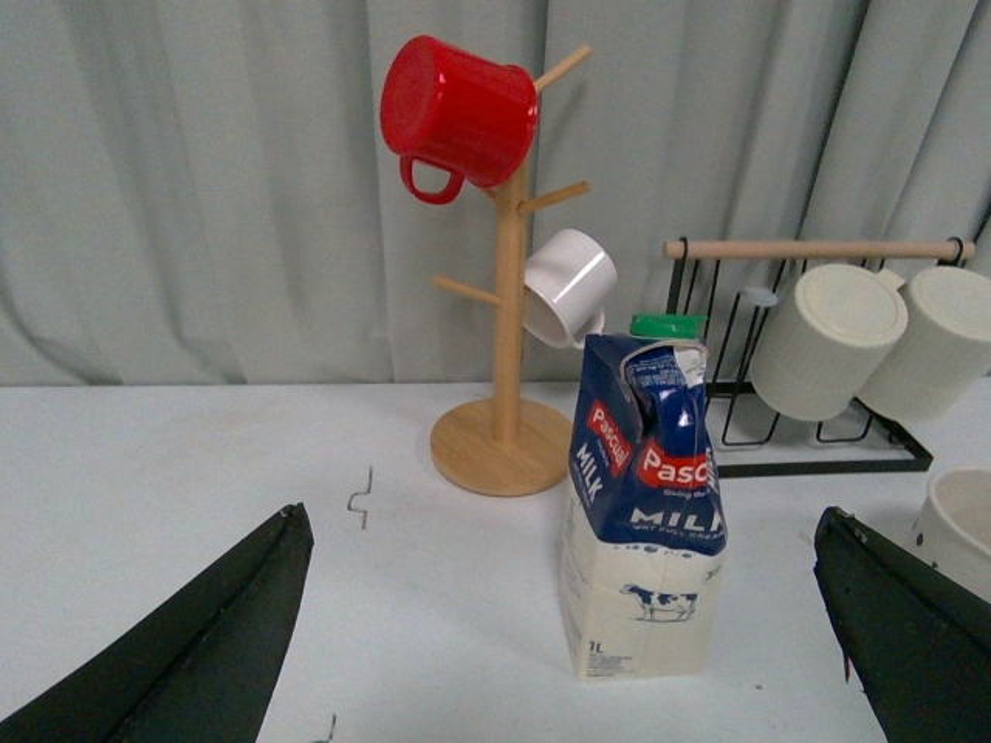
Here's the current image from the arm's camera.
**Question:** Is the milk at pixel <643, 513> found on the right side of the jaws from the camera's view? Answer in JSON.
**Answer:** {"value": true}

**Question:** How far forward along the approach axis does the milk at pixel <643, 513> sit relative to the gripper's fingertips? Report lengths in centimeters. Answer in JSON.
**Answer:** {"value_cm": 12.8}

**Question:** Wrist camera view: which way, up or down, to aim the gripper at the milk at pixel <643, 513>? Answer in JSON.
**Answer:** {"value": "down"}

